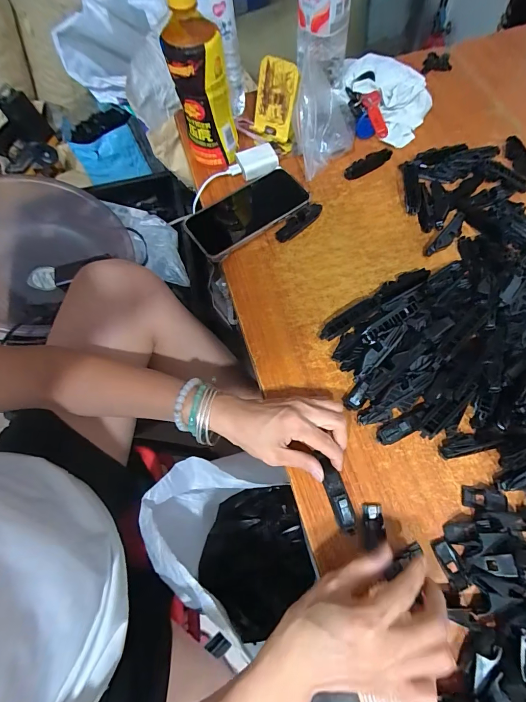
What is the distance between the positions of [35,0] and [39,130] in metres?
0.290

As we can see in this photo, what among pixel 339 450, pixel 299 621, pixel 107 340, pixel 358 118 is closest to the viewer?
pixel 299 621

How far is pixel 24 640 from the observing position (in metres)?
0.216

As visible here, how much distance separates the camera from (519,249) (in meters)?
0.420

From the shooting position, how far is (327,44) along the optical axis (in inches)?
18.95

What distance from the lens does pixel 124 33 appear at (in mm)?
878

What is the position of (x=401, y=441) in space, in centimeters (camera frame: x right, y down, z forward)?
(14.6, 9.5, 35.1)

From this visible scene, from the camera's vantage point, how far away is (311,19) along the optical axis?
1.499 feet

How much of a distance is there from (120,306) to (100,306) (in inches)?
0.82

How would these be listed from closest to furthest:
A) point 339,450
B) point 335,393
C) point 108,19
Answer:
point 339,450 → point 335,393 → point 108,19

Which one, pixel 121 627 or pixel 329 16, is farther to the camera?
pixel 329 16

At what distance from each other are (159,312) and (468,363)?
1.173ft

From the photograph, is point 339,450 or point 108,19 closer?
point 339,450

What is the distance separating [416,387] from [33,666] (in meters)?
0.359

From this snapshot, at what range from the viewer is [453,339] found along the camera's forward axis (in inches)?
13.87

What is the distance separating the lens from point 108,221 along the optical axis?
2.840 feet

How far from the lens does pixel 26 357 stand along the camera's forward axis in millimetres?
336

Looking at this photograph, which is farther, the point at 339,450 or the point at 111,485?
the point at 111,485

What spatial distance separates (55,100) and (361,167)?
1.170 m

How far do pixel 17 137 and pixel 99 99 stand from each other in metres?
0.409

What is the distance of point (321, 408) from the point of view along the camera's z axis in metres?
0.337

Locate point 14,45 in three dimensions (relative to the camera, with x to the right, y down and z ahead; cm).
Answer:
(-68.2, -84.0, 104.2)

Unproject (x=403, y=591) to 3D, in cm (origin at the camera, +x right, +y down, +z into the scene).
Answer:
(10.3, 17.6, 24.3)
